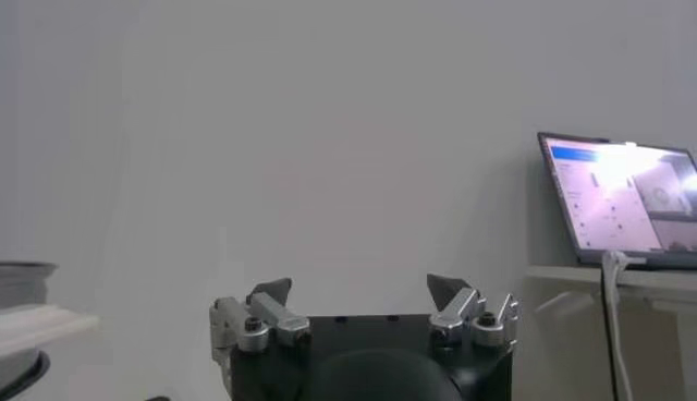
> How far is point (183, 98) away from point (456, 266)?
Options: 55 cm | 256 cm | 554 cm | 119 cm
55 cm
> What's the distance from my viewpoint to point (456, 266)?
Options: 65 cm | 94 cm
65 cm
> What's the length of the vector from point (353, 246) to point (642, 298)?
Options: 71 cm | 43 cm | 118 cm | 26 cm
43 cm
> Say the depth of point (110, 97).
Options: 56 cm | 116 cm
56 cm
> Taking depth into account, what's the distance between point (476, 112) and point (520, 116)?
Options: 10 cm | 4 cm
10 cm
